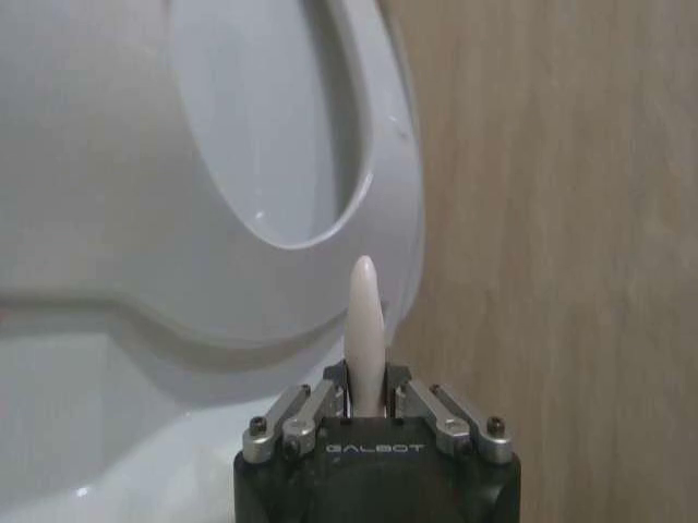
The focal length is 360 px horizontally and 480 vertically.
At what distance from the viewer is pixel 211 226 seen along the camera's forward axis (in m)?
0.25

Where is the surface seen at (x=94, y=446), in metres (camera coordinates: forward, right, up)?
(0.223, -0.160, -0.084)

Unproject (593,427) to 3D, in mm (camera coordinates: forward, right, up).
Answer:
(530, 370, -181)

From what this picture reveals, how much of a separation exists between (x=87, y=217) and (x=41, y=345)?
0.198 ft

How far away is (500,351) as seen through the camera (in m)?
0.63

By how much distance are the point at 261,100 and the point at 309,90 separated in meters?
0.07

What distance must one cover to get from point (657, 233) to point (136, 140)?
24.98 inches

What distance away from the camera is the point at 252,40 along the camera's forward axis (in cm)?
35.2

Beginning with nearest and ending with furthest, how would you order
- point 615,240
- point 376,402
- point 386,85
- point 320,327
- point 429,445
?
1. point 429,445
2. point 376,402
3. point 320,327
4. point 386,85
5. point 615,240

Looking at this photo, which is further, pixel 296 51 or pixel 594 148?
pixel 594 148

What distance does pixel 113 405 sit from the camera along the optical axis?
232mm

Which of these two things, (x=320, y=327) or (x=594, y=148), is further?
(x=594, y=148)

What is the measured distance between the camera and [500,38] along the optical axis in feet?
2.19

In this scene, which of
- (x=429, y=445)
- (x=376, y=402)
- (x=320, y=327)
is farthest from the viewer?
(x=320, y=327)

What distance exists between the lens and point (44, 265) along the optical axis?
196mm

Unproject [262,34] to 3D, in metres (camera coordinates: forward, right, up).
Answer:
(0.361, -0.089, 0.179)

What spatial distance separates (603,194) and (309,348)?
497mm

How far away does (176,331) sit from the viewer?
0.26 metres

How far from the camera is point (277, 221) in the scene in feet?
1.17

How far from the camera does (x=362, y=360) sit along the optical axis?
0.628 ft

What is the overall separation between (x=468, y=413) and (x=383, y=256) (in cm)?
25.4

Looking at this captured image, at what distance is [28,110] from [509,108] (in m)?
0.67

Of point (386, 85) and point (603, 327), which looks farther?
point (603, 327)
